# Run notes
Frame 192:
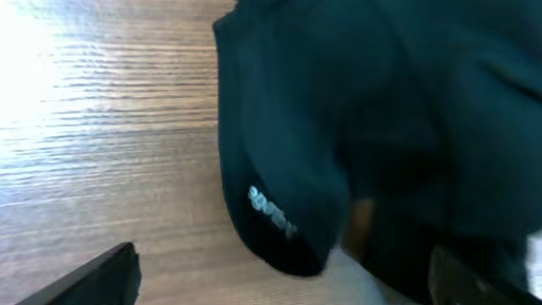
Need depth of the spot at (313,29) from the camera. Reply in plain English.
In camera coordinates, the spot at (313,29) has a depth of 155 millimetres.
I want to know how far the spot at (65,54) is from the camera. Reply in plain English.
The photo places the spot at (65,54) at a depth of 157 millimetres.
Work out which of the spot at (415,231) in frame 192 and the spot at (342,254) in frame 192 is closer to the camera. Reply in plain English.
Depth-wise, of the spot at (415,231) in frame 192 and the spot at (342,254) in frame 192, the nearer is the spot at (415,231) in frame 192.
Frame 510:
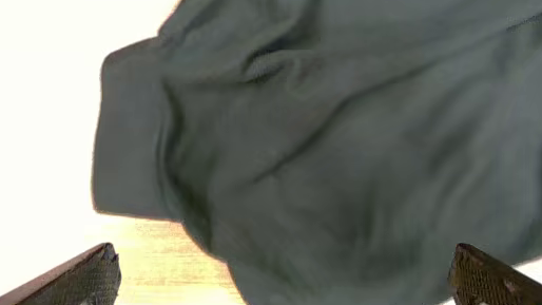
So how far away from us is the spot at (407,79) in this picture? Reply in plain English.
The camera sees the spot at (407,79) at a depth of 296 millimetres.
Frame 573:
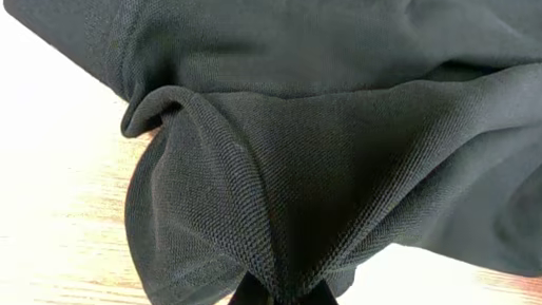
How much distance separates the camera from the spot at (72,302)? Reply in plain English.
Relative to the camera, the spot at (72,302) sits at a depth of 200 millimetres.
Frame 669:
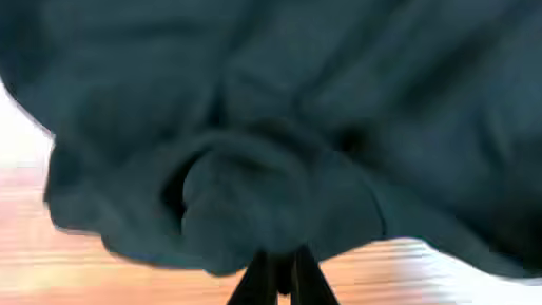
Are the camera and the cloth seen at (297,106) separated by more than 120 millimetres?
Yes
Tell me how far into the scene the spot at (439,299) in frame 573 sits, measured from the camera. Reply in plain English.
The photo places the spot at (439,299) in frame 573 at a depth of 261 millimetres.
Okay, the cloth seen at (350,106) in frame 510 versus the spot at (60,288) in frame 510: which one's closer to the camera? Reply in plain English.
Measured from the camera, the closer of the cloth seen at (350,106) in frame 510 and the spot at (60,288) in frame 510 is the spot at (60,288) in frame 510.
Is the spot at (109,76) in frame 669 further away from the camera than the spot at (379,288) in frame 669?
No
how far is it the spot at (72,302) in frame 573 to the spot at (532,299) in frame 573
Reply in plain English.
Taking depth into account, the spot at (72,302) in frame 573 and the spot at (532,299) in frame 573 are 350 millimetres apart.
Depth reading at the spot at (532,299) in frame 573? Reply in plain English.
In camera coordinates, the spot at (532,299) in frame 573 has a depth of 286 millimetres.
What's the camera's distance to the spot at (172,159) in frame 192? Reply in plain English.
The z-distance from the camera to the spot at (172,159) in frame 192 is 177 millimetres.
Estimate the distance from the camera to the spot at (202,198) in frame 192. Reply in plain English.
Seen from the camera, the spot at (202,198) in frame 192 lies at a depth of 184 millimetres.
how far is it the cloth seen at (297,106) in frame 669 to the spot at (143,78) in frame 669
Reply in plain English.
The actual distance between the cloth seen at (297,106) in frame 669 and the spot at (143,78) in frame 669 is close to 83 millimetres.
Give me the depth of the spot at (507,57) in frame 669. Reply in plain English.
The spot at (507,57) in frame 669 is at a depth of 188 millimetres.
